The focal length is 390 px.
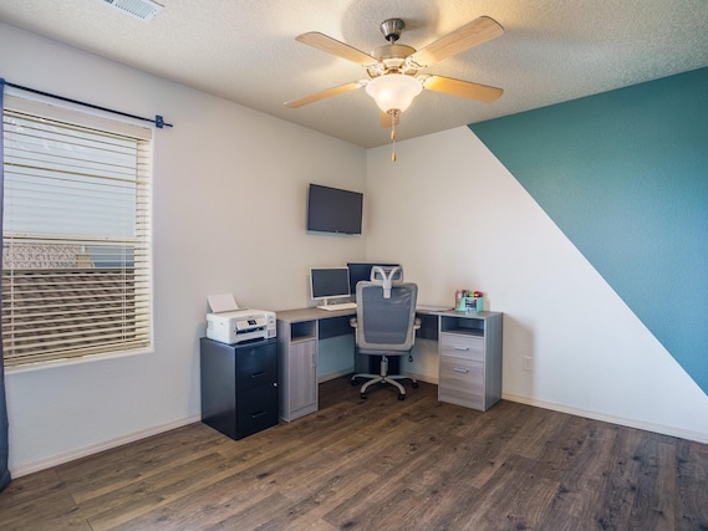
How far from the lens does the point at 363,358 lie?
4340mm

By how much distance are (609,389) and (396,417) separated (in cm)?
172

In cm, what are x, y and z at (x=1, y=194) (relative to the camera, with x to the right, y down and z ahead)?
(-197, -40, 220)

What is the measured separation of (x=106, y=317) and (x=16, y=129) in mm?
1259

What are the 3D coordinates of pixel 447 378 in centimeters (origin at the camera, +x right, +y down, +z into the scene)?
(85, 104, 360)

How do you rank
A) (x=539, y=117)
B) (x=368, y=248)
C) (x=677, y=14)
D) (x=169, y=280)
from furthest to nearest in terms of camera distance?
1. (x=368, y=248)
2. (x=539, y=117)
3. (x=169, y=280)
4. (x=677, y=14)

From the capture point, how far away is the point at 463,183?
3976 mm

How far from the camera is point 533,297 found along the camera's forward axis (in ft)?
11.6

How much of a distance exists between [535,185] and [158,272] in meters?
3.23

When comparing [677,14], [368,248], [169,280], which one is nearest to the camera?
[677,14]

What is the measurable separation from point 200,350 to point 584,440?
2949 mm

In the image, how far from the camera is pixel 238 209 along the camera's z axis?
3.42 meters

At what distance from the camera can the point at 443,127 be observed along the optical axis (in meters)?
3.98

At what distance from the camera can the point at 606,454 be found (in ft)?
8.62

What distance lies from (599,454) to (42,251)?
380 centimetres

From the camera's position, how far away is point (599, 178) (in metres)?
3.22

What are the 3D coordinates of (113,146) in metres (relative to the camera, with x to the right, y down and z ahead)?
(-1.67, -0.83, 2.74)

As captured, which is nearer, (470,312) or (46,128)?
(46,128)

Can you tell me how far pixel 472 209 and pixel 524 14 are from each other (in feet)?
6.51

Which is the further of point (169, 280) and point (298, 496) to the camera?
point (169, 280)

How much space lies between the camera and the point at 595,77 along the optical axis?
113 inches

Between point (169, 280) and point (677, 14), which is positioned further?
point (169, 280)

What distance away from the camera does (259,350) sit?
9.69 ft
